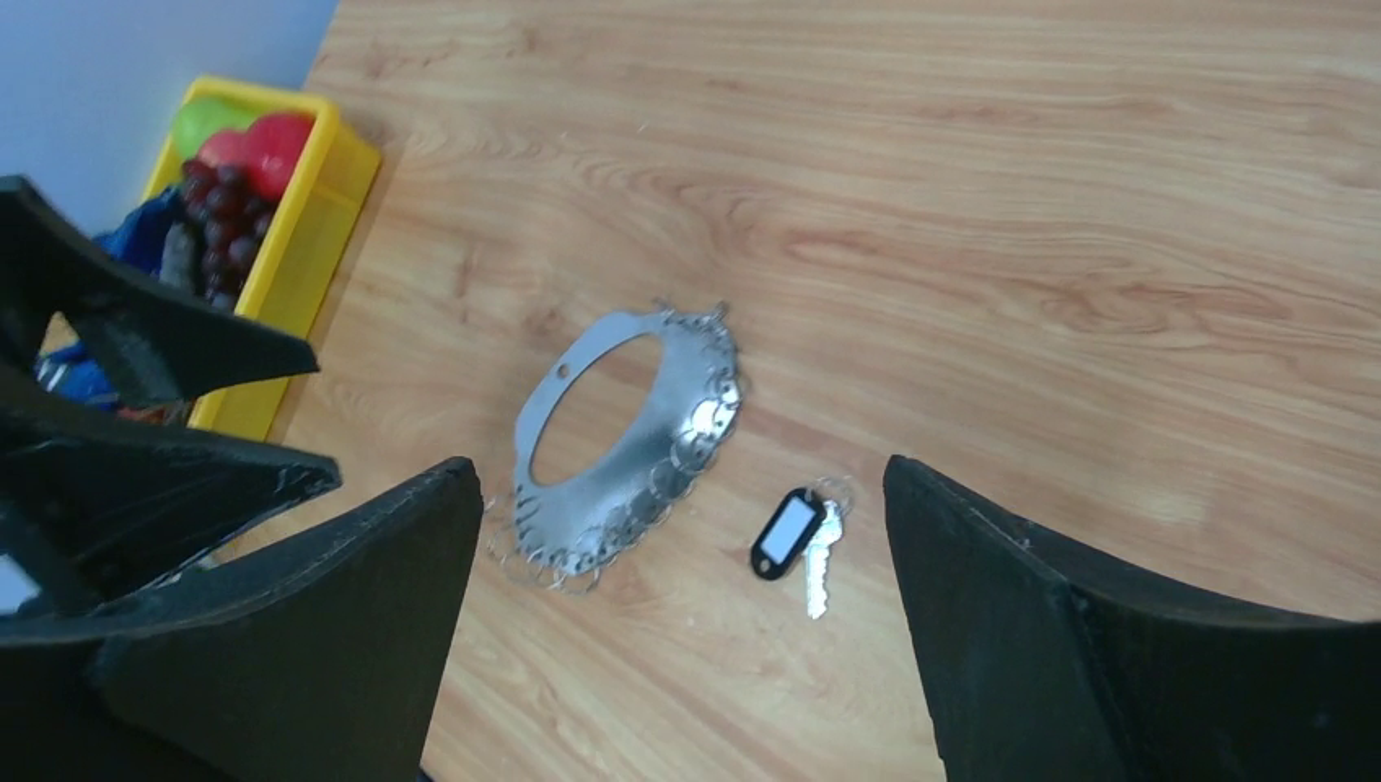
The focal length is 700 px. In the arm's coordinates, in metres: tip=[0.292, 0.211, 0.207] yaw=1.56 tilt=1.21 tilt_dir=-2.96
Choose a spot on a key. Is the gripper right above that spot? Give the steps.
Key: at (831, 528)
Going straight down, the gripper lands at: (880, 534)
Offset right in the picture ≈ -0.022 m
Offset up in the picture ≈ 0.003 m
Picture right, in the arm's axes = (cos(yaw), sin(yaw)) = (cos(1.56), sin(1.56)) = (0.011, 1.000)
Picture up, in the arm's axes = (-sin(yaw), cos(yaw)) = (-1.000, 0.011)
Move = offset right × picture right + offset up × picture up = -0.022 × (0.011, 1.000) + 0.003 × (-1.000, 0.011) = (-0.003, -0.022) m
New position = tip + move = (0.292, 0.211) + (-0.003, -0.022) = (0.289, 0.189) m
Length of the move = √((-0.003)² + (-0.022)²) = 0.022 m
Lined up (within 0.02 m)? 0.022 ≥ 0.02, so no
